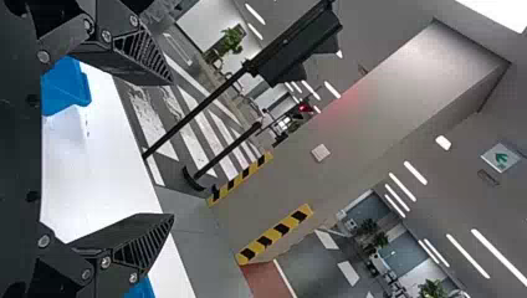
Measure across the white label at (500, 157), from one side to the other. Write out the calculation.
Actual size: about 23.1 cm
Edge pixels: (492, 166), (509, 149)
Size in pixels = sqrt((509 - 492)^2 + (166 - 149)^2) = 24 px
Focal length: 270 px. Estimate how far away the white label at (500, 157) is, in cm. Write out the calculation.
Distance = focal length * actual size / size in pixels = 270 * 23.1 / 24 = 259.9 cm
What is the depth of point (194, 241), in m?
2.036
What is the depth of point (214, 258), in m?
2.102
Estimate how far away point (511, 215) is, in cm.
368.2
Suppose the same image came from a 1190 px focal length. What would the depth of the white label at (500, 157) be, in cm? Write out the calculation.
Distance = focal length * actual size / size in pixels = 1190 * 23.1 / 24 = 1145.4 cm
